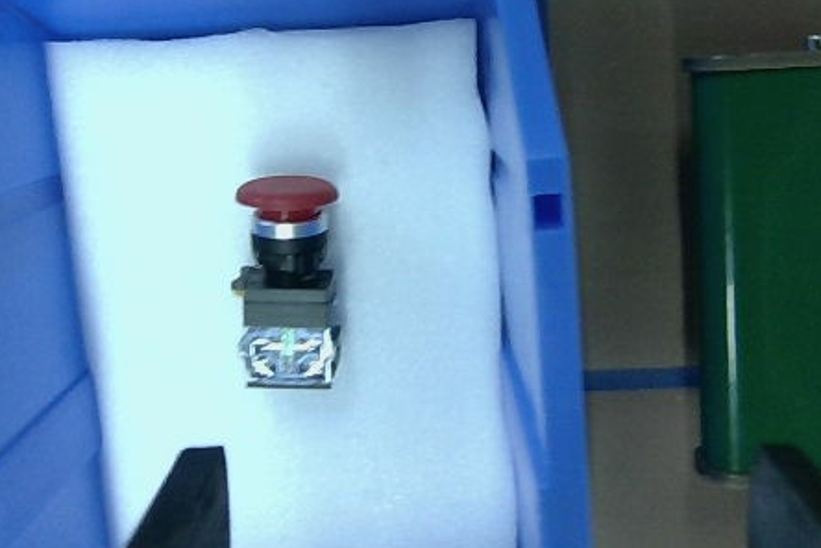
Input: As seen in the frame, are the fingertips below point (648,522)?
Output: No
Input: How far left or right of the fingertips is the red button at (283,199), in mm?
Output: Left: 67 mm
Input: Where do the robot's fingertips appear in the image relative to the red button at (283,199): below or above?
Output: Below
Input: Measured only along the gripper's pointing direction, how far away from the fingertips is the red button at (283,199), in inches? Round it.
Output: About 6 in
